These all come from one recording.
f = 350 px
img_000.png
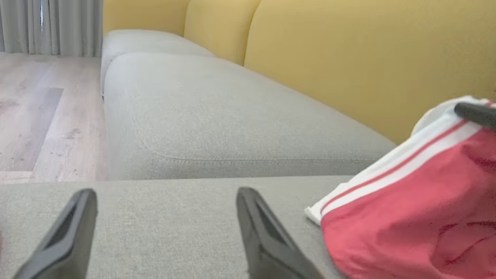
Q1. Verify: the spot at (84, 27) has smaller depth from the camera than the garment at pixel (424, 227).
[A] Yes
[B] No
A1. B

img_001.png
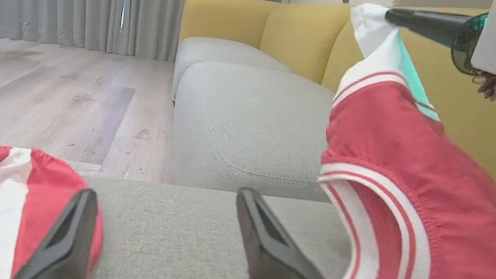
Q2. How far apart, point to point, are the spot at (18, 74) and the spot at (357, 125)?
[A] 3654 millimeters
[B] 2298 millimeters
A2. B

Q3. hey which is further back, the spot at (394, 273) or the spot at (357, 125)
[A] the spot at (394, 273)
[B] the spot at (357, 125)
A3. B

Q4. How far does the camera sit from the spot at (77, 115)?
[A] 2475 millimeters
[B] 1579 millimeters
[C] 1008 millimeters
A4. B

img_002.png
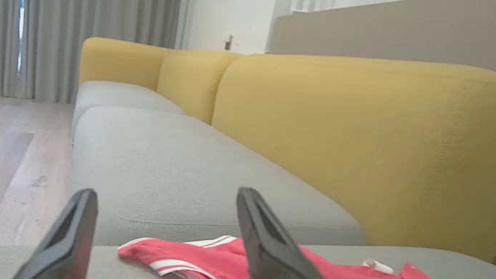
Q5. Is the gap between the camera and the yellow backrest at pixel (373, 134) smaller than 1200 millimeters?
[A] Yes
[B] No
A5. A

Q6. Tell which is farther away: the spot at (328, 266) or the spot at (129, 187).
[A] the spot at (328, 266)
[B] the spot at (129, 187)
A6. B

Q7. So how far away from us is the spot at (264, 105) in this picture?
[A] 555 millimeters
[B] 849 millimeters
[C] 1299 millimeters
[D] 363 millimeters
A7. C

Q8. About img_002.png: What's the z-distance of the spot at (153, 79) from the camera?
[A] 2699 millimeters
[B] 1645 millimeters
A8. A

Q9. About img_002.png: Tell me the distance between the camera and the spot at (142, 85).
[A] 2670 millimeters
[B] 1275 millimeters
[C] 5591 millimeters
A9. A

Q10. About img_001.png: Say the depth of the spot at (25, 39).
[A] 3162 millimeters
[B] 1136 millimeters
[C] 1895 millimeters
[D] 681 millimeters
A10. A

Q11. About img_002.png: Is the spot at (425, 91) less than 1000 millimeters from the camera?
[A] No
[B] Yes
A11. B

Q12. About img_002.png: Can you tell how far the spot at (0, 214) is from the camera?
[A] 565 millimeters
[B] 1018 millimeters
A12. B

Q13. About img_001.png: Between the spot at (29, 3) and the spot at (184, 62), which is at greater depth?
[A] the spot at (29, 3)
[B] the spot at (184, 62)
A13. A

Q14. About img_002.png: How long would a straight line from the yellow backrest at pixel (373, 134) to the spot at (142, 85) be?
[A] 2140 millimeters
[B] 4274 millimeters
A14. A

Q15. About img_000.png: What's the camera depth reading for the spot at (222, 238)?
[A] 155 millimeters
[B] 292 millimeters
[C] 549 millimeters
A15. B

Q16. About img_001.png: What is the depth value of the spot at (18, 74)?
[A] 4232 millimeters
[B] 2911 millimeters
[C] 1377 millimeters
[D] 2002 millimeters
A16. D

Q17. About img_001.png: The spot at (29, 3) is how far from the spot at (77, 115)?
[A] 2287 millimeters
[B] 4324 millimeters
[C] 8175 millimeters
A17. A

